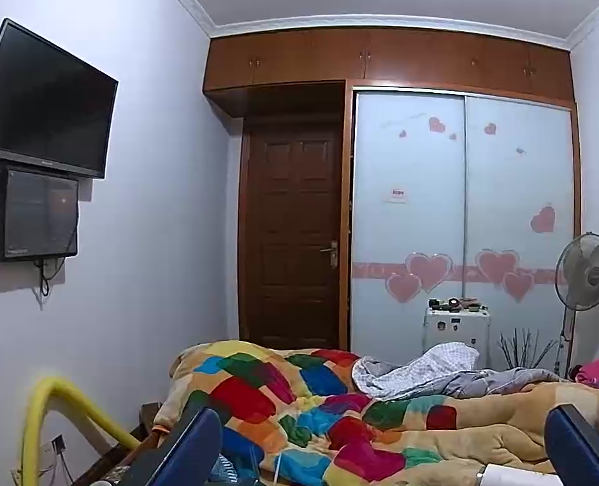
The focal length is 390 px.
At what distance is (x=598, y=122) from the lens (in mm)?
1828

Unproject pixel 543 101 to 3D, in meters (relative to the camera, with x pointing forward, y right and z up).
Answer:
(2.165, 1.573, 1.034)

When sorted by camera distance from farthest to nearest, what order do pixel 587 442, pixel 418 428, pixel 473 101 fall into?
pixel 473 101 → pixel 418 428 → pixel 587 442

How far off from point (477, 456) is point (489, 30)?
2633 mm

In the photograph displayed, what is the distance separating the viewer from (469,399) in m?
0.95

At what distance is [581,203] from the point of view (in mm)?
2106

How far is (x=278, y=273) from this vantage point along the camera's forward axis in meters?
3.16

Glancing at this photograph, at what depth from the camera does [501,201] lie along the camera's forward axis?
2242 mm

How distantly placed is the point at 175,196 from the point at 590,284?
2449mm

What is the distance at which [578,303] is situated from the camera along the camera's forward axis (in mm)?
1661

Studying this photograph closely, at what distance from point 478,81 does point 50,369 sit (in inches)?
110.73

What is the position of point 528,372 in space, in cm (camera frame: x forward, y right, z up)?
(95.6, 66.1, -37.2)

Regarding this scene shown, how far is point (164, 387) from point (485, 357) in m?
1.88

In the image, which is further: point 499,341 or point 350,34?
point 350,34

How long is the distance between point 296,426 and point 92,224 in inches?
49.08

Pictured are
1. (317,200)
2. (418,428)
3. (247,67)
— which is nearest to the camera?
(418,428)

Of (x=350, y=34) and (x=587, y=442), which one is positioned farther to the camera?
(x=350, y=34)

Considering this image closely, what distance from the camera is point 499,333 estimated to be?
7.198ft

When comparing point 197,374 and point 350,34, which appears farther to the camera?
point 350,34

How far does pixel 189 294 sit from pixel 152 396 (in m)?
0.78

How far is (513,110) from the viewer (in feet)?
7.32

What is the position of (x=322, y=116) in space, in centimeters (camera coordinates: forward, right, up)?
(311.4, 15.1, 104.6)

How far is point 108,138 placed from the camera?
1.55 meters
